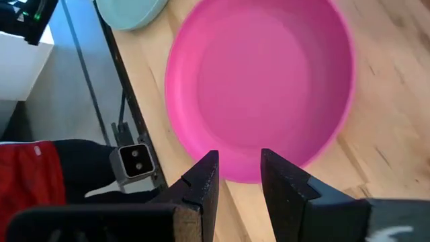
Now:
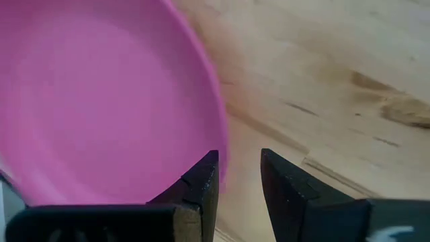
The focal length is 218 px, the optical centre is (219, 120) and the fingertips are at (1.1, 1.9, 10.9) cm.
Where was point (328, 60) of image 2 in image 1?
[420, 140]
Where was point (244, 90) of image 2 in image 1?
[355, 127]
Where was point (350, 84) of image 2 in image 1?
[424, 162]
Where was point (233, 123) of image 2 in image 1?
[334, 144]
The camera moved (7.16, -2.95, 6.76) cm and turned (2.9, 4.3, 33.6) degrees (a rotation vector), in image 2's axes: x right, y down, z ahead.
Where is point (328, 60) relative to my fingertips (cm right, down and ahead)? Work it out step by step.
In image 1: (420, 140)
Lens distortion: small
Without the rotation = (420, 140) rotated by (-2.9, -4.3, -33.6) degrees = (374, 46)
Disparity in x = 374 − 328 = 46 px
Pixels from centre = 374 − 219 = 155 px
Depth = (focal length × move right − pixels from centre × move ahead) / disparity = (218 × 7.16 − 155 × 6.76) / 46 = (1560.88 − 1047.8) / 46 = 513.08 / 46 = 11.2 cm
Right of the camera = (x − centre x) × depth / focal length = (328 − 219) × 11.2 / 218 = 5.6 cm
Down from the camera = (y − centre y) × depth / focal length = (60 − 120) × 11.2 / 218 = -3.1 cm
From the fingertips = (right, down, depth) − fingertips = (5.6, -3.1, 11.2) − (1.1, 1.9, 10.9) = (4.5, -5.0, 0.3) cm
Is that point where the fingertips would close? no
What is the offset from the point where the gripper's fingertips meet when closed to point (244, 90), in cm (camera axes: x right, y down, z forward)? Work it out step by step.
In image 1: (355, 127)
Lens distortion: small
Without the rotation = (355, 127) rotated by (-2.9, -4.3, -33.6) degrees = (319, 68)
Disparity in x = 319 − 244 = 75 px
Pixels from centre = 319 − 219 = 100 px
Depth = (focal length × move right − pixels from centre × move ahead) / disparity = (218 × 7.16 − 100 × 6.76) / 75 = (1560.88 − 676) / 75 = 884.88 / 75 = 11.8 cm
Right of the camera = (x − centre x) × depth / focal length = (244 − 219) × 11.8 / 218 = 1.4 cm
Down from the camera = (y − centre y) × depth / focal length = (90 − 120) × 11.8 / 218 = -1.6 cm
From the fingertips = (right, down, depth) − fingertips = (1.4, -1.6, 11.8) − (1.1, 1.9, 10.9) = (0.3, -3.5, 0.9) cm
Is that point where the fingertips would close? no
